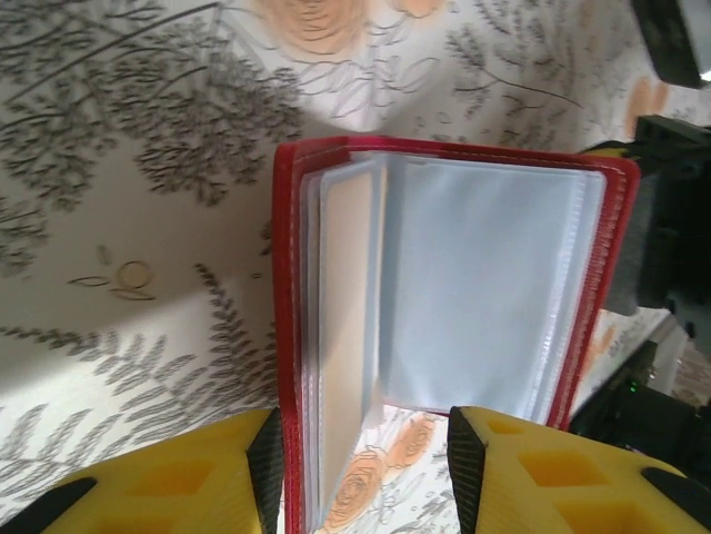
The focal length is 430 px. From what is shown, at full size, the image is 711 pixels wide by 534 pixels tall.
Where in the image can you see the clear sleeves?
[478, 279]

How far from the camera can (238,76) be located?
4.31 inches

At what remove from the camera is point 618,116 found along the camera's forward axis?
268 mm

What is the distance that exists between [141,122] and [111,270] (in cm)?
3.5

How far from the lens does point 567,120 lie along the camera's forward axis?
0.743ft

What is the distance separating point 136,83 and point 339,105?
0.188 feet

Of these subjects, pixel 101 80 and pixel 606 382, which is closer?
pixel 101 80

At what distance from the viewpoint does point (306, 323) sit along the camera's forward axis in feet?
0.316

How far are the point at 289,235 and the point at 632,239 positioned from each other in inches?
5.26

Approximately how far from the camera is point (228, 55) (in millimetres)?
106

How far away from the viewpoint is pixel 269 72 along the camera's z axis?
114 mm

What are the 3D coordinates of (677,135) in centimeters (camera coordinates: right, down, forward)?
(12.7, -5.3, 17.1)

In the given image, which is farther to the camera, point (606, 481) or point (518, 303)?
point (518, 303)

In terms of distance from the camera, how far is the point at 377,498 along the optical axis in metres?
0.209

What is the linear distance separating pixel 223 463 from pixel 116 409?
0.063 meters

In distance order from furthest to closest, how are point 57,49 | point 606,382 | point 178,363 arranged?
1. point 606,382
2. point 178,363
3. point 57,49

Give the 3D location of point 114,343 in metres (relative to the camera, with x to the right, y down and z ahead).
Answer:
(-0.061, 0.019, 0.108)

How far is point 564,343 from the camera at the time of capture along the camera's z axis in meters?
0.126
